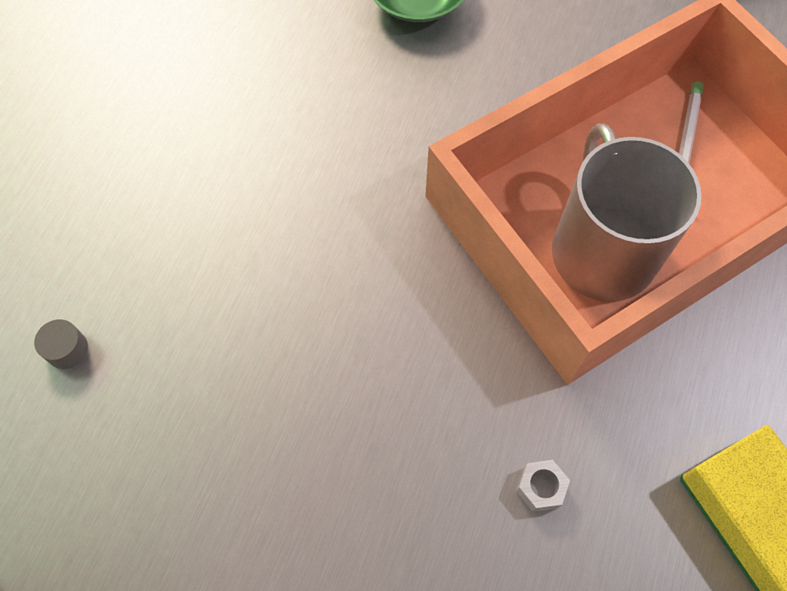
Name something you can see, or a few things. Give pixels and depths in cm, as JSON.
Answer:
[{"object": "nut", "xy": [556, 478], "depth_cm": 57.6}, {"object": "cylinder", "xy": [61, 344], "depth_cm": 60.9}]

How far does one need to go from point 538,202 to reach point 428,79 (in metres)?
0.160

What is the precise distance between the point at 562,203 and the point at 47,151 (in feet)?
1.485

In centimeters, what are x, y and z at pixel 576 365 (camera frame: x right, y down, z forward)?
(13.3, 5.1, 58.2)

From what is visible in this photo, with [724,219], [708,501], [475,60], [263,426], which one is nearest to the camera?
[708,501]

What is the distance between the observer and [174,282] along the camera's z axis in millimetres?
655

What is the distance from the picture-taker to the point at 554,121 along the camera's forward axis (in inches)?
26.78

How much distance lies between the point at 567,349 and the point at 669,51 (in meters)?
0.300

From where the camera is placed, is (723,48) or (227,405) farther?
(723,48)

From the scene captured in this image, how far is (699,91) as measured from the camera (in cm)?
71.5

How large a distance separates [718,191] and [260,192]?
39.3 cm

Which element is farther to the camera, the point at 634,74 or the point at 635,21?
the point at 635,21

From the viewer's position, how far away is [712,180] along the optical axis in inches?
27.13

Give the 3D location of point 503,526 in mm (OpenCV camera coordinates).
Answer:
(79, 166, 575)

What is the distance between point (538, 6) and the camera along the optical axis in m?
0.772

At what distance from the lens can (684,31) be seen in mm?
682

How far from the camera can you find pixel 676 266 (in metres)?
0.656

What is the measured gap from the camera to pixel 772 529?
1.759ft
